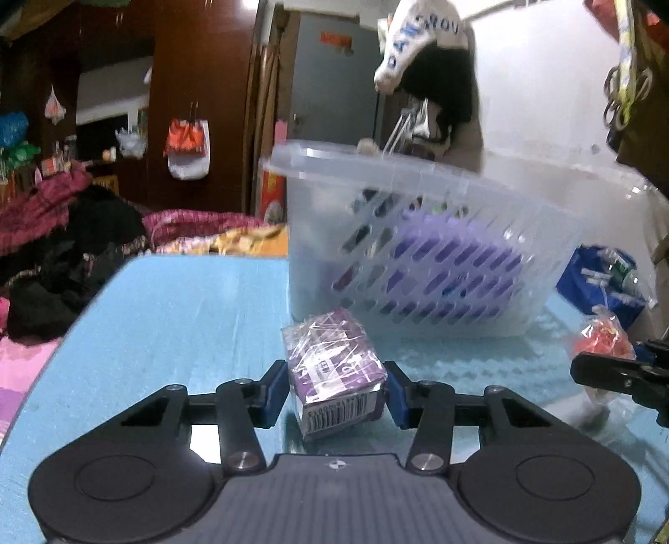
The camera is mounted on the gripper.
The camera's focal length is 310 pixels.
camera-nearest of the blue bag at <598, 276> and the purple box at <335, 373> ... the purple box
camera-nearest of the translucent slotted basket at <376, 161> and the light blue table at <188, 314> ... the translucent slotted basket
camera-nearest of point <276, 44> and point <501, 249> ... point <501, 249>
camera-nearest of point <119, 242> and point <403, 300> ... point <403, 300>
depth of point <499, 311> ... 0.245m
